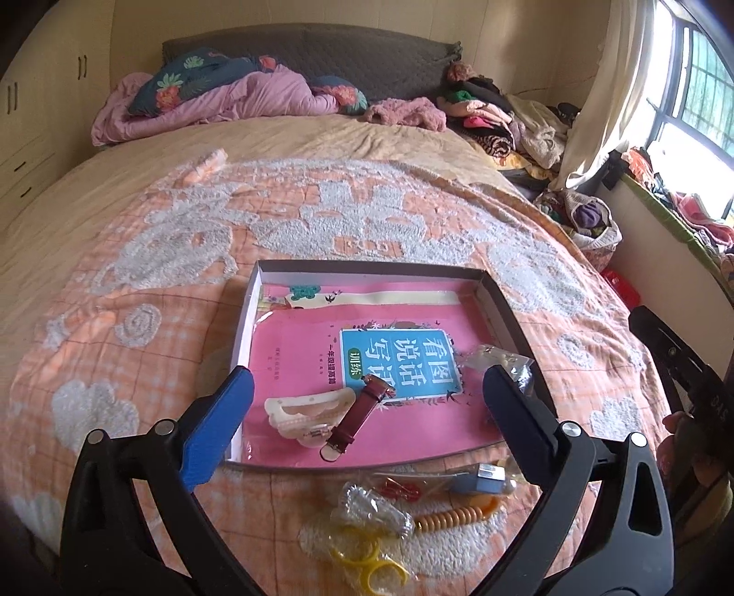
(1) the depth at point (351, 179)? Use cm.
Solution: approximately 60.4 cm
(2) In terms of distance from the camera, does point (187, 498) exceed point (398, 206)? Return a boolean.
Solution: false
(3) So how far away from us is point (364, 189) in this picture? Use cm.
Solution: approximately 57.7 cm
(4) the camera and point (569, 371) more than 10 cm apart? Return a boolean.
Solution: true
